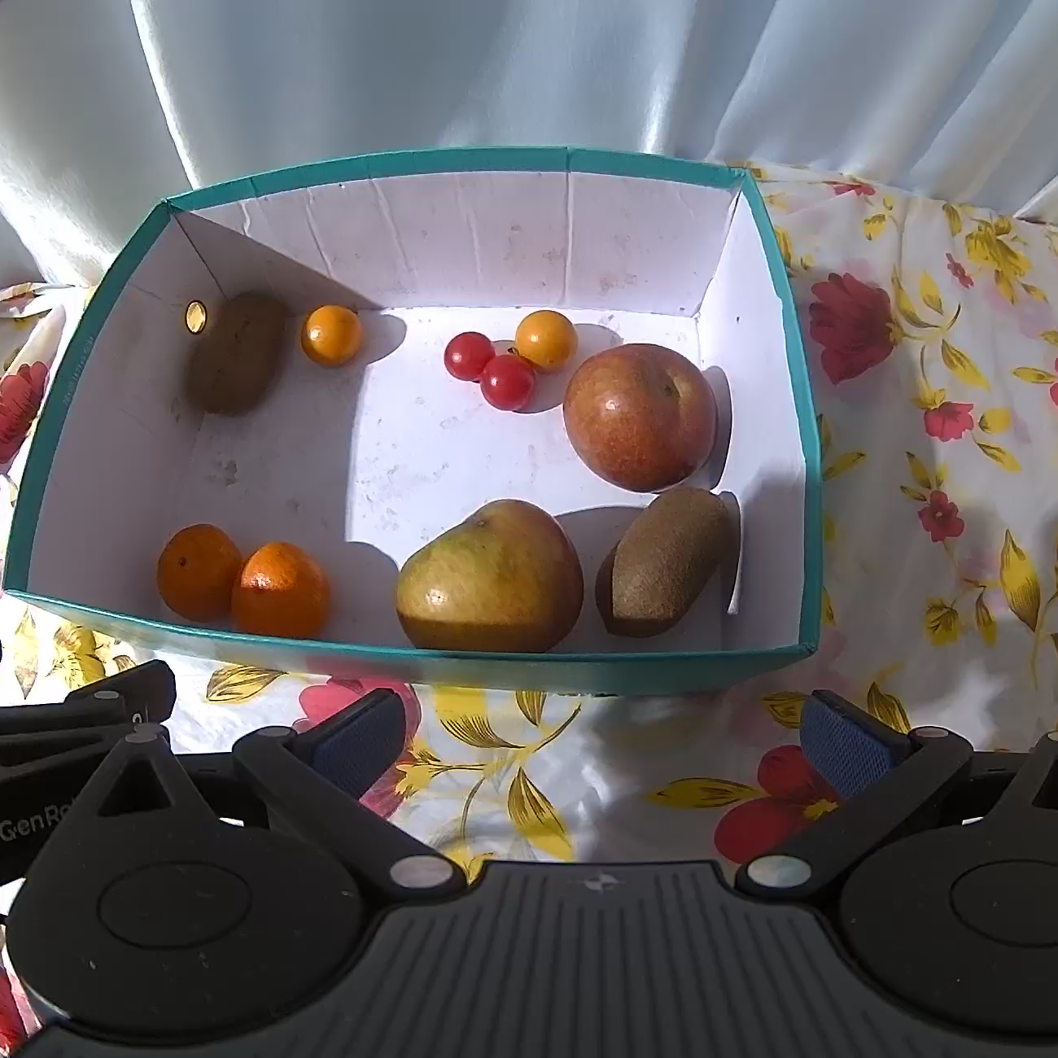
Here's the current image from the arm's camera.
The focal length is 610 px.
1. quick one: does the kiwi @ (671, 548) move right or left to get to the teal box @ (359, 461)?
left
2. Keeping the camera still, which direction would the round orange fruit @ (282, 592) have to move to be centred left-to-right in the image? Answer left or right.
right
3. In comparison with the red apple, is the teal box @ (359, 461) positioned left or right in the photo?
left
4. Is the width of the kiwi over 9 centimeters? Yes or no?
No
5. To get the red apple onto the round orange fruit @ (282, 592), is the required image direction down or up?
down
